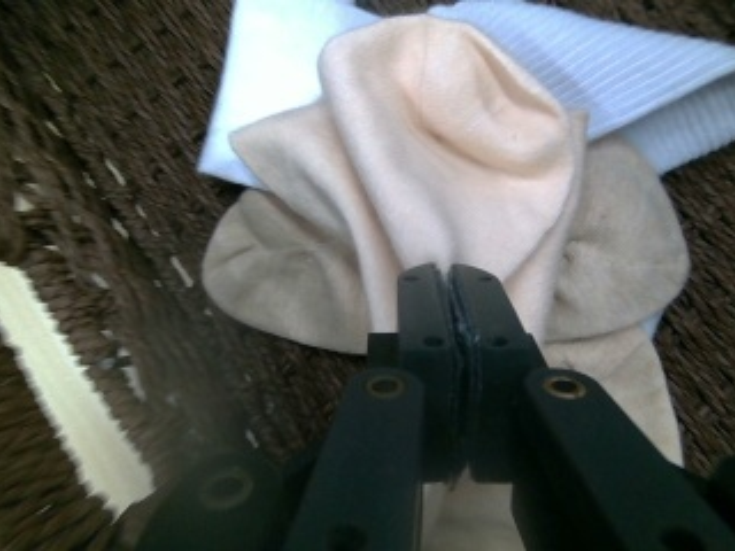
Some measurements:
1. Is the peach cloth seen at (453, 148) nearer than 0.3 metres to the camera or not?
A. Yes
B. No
A.
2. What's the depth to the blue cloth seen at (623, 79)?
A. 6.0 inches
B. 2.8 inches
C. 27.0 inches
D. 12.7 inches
A.
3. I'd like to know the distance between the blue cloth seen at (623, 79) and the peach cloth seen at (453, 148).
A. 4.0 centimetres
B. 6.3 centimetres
B.
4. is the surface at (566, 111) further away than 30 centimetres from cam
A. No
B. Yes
A.
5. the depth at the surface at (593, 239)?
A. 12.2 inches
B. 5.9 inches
B.
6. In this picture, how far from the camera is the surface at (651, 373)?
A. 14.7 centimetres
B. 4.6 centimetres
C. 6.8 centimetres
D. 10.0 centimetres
A.
